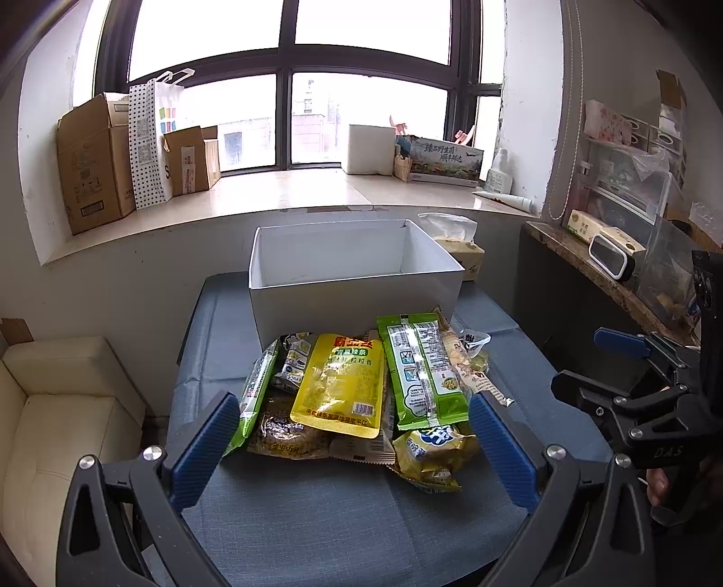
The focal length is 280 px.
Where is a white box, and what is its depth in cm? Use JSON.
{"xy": [367, 153], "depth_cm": 81.9}
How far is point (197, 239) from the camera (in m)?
0.498
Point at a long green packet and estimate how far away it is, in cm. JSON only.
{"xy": [430, 398], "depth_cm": 26.1}
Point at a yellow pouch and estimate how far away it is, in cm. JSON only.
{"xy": [342, 384], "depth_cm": 28.4}
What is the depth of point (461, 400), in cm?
26.0
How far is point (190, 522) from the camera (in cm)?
18.2
